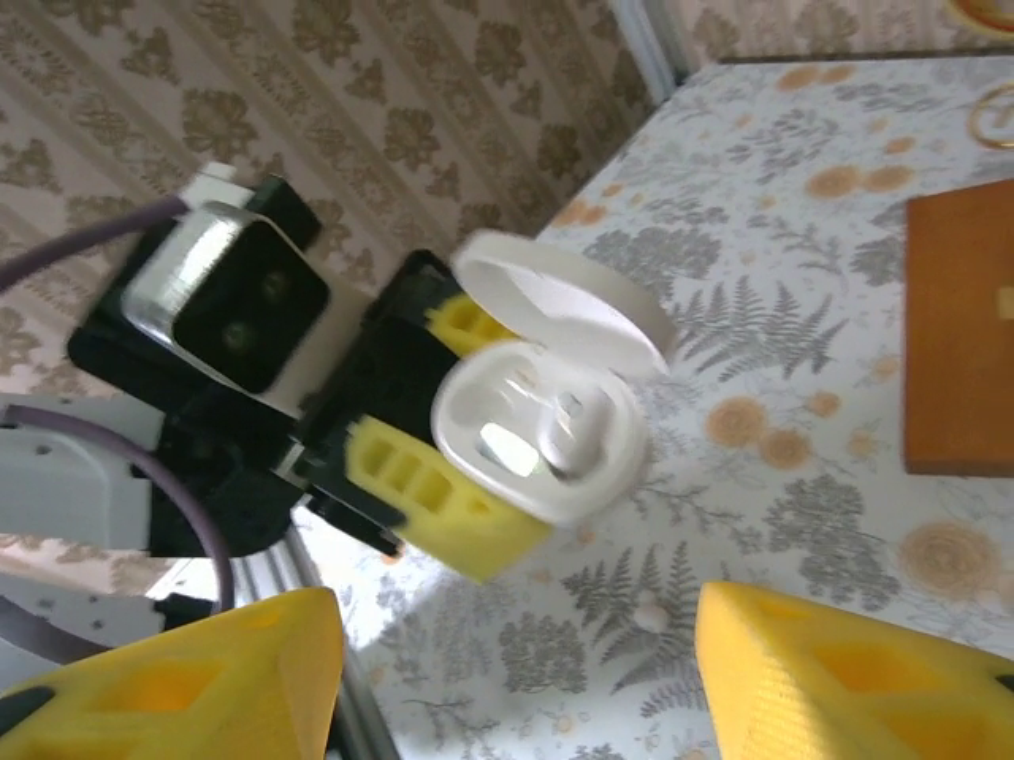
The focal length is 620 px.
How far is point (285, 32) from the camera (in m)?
0.582
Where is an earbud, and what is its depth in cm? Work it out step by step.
Location: (575, 415)
Opposite edges: (561, 474), (579, 392)
Apparent size = sqrt((579 - 561)**2 + (474 - 392)**2) = 84 px
Actual size ~ 2.1 cm
Distance = focal length * actual size / apparent size = 620 * 2.1 / 84 = 15.5 cm
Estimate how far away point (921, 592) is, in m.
0.310
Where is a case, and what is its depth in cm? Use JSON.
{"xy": [590, 325], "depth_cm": 15.1}
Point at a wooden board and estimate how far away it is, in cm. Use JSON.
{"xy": [959, 265], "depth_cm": 38.5}
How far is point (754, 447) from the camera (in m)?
0.408
